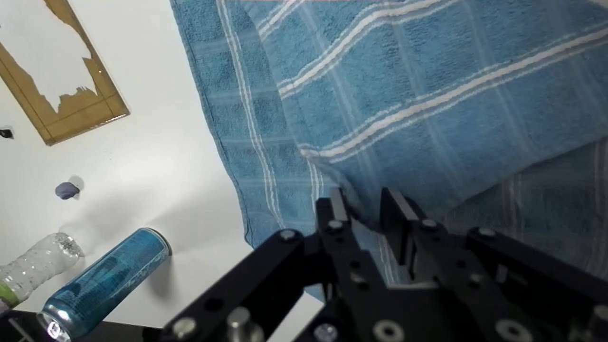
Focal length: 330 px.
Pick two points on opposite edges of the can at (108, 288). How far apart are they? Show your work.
Real size ~ 6.2 cm
Opposite edges: (89, 267), (120, 301)
Size in pixels = sqrt((120 - 89)**2 + (301 - 267)**2) = 46 px
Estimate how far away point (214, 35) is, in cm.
31.5
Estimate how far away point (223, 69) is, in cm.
32.8
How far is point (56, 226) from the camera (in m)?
0.630
